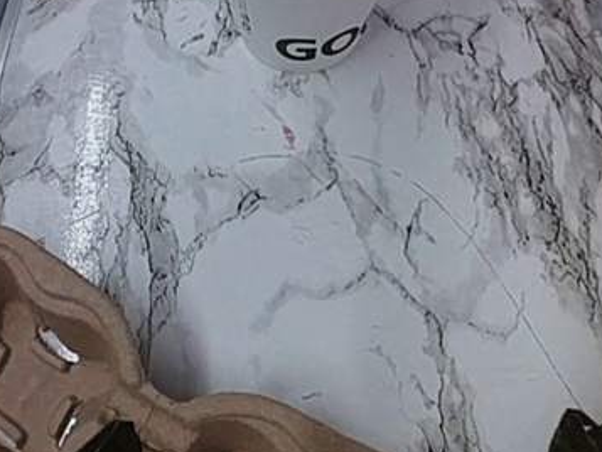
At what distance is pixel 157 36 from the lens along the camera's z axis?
271 mm

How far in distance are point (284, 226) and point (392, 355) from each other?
6.9cm

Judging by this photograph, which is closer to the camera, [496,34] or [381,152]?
[381,152]

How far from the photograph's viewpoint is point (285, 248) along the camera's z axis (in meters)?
0.241

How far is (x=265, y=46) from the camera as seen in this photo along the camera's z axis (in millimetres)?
246

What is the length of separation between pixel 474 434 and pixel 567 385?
1.84 inches

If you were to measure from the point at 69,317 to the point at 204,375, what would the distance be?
0.060 meters

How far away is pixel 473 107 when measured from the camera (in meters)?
0.266

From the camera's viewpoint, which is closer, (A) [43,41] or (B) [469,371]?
(B) [469,371]

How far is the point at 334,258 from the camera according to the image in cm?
24.0

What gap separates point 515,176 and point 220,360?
154mm

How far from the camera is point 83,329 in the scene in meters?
0.193

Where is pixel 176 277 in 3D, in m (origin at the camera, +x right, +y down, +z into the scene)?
(-0.051, 0.021, 0.235)

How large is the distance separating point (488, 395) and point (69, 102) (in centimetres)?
22.8

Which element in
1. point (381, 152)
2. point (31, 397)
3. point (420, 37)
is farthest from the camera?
point (420, 37)

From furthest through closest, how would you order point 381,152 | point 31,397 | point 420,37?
point 420,37, point 381,152, point 31,397

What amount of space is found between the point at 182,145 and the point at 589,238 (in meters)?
0.190

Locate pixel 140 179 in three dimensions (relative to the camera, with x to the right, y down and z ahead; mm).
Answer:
(-70, -19, 247)

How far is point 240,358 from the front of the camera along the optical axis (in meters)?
0.226

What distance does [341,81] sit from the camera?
0.267 metres

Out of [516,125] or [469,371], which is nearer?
[469,371]

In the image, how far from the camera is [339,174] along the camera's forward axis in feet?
0.826

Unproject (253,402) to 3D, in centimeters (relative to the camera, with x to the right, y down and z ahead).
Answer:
(-1.5, 5.6, 18.0)
